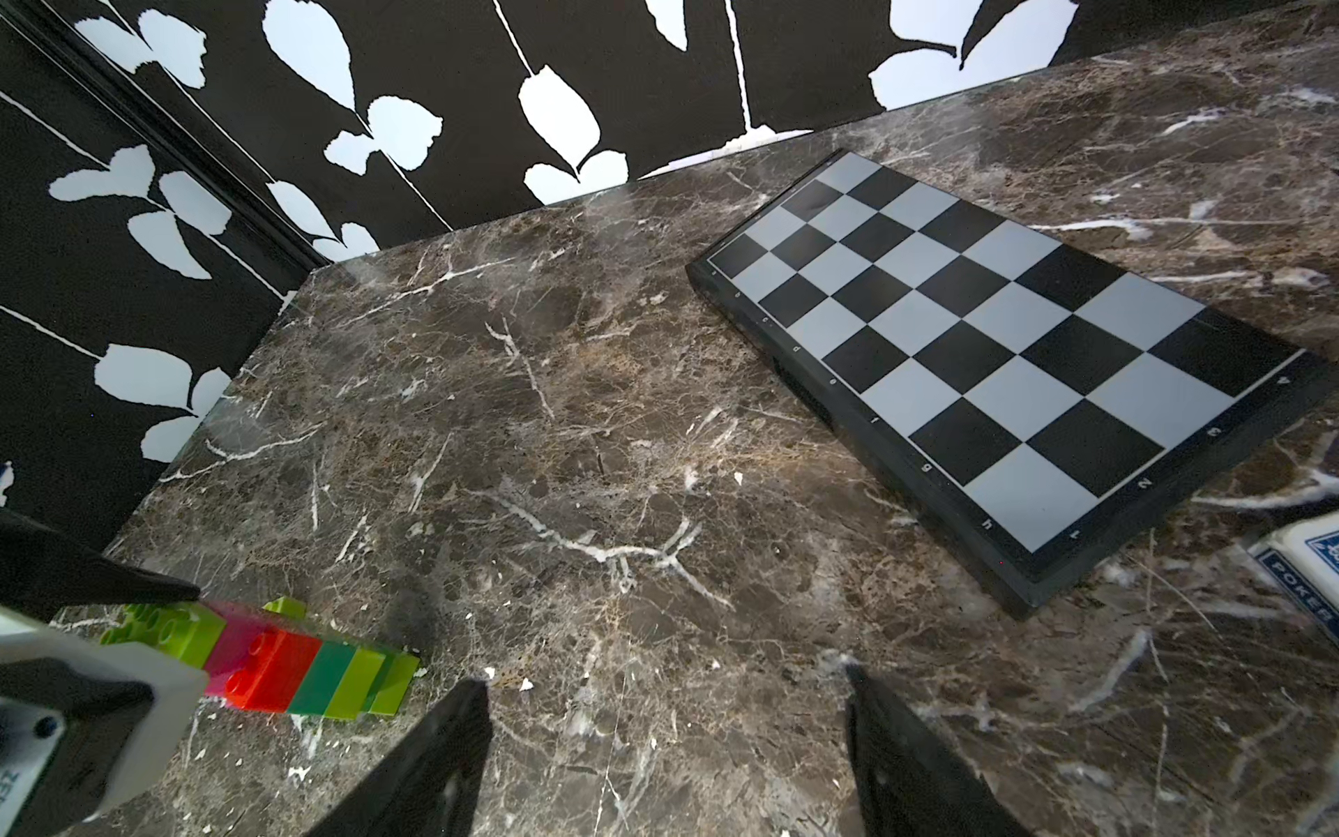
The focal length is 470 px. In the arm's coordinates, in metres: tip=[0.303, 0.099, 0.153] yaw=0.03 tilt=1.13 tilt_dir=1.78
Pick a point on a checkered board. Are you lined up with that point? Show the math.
Checkered board: at (1039, 390)
Where the gripper would land if it went straight down: (788, 753)
Error right in the picture ≈ 0.137 m
Error up in the picture ≈ 0.125 m
Picture right, in the arm's axes = (cos(yaw), sin(yaw)) = (cos(0.03), sin(0.03)) = (1.000, 0.030)
Picture up, in the arm's axes = (-sin(yaw), cos(yaw)) = (-0.030, 1.000)
Move = error right * picture right + error up * picture up = 0.137 * (1.000, 0.030) + 0.125 * (-0.030, 1.000) = (0.133, 0.129) m
Goal = tip + move = (0.303, 0.099) + (0.133, 0.129) = (0.436, 0.228) m
Length of the move = sqrt(0.133^2 + 0.129^2) = 0.185 m
Lined up (within 0.02 m)? 0.185 >= 0.02, so no
